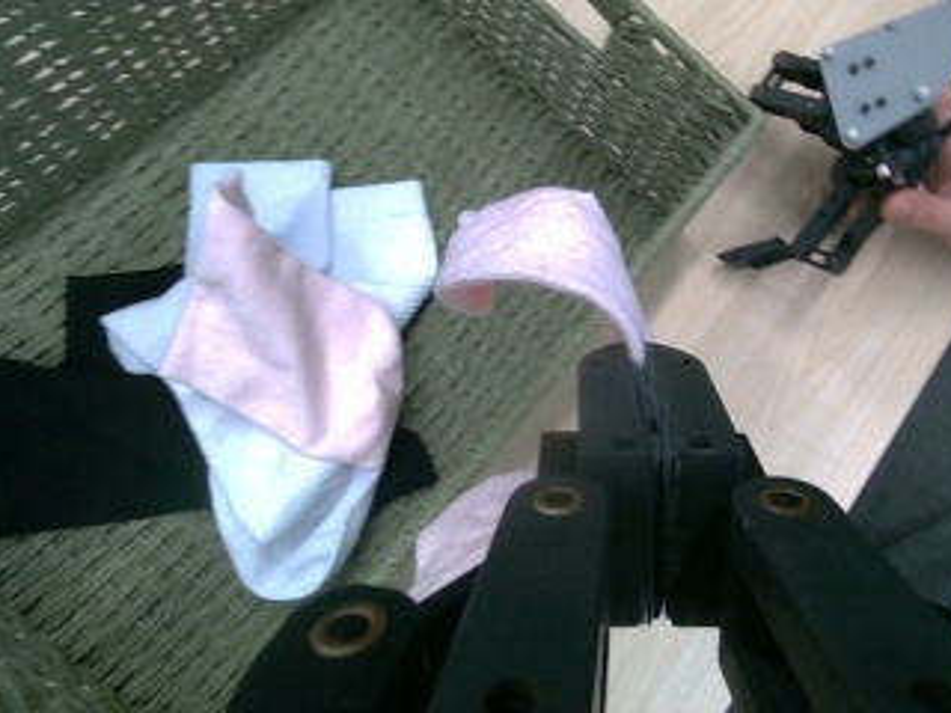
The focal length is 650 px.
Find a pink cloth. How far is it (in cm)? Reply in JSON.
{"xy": [286, 346], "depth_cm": 28.1}
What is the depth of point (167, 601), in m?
0.30
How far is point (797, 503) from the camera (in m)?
0.07
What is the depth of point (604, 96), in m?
0.35
